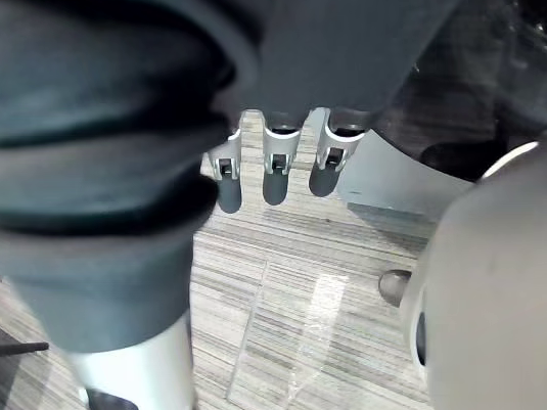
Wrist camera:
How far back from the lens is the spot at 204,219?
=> The depth is 2.7 inches.
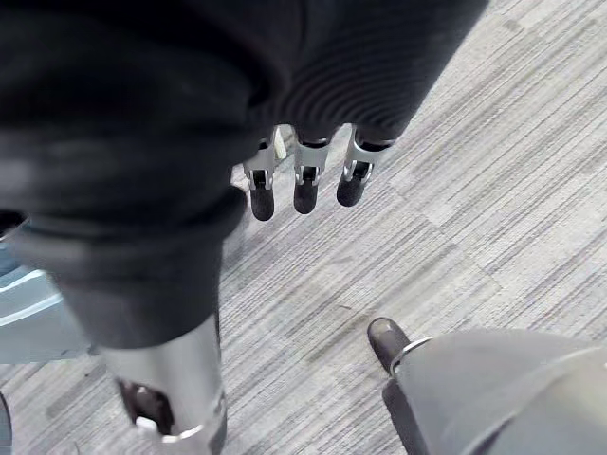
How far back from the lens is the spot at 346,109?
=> The depth is 3.3 inches.
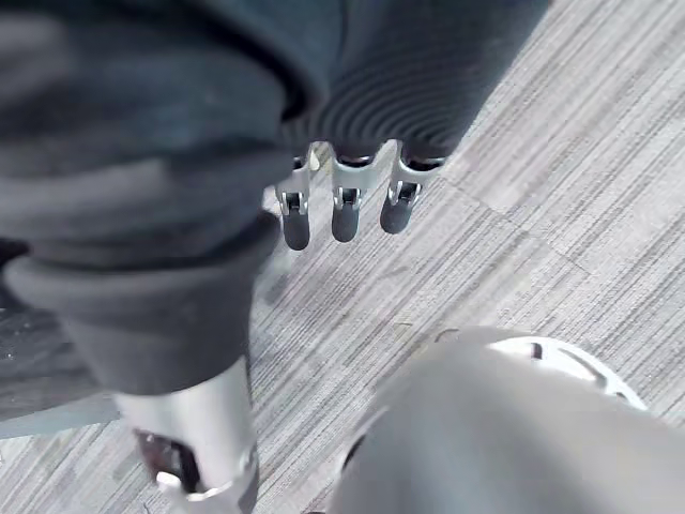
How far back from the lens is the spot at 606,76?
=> The depth is 20.9 inches.
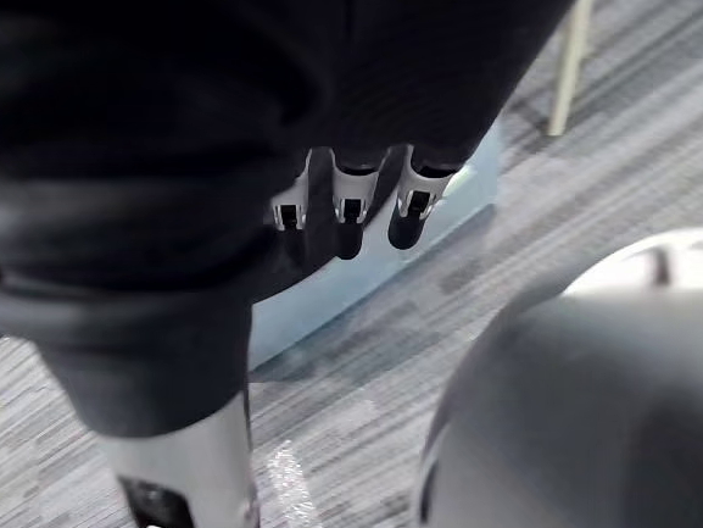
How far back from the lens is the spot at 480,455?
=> The depth is 6.8 inches.
